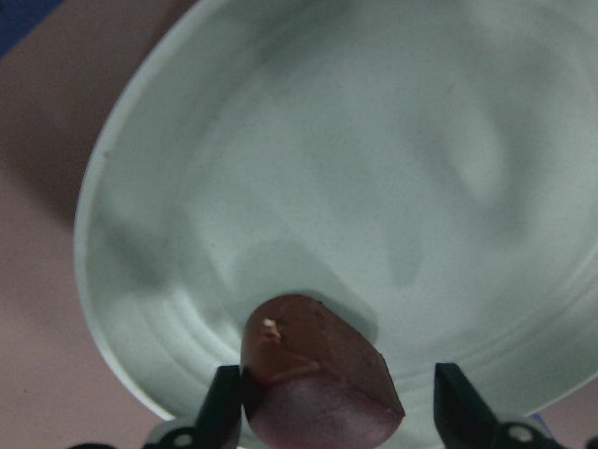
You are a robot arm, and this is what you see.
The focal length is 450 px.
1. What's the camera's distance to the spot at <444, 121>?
0.129 meters
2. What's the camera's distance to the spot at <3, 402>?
0.173 meters
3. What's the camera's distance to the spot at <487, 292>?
0.175 meters
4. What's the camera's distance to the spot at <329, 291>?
0.161 meters
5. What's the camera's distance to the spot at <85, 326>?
0.157 meters
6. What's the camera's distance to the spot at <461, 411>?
0.126 meters
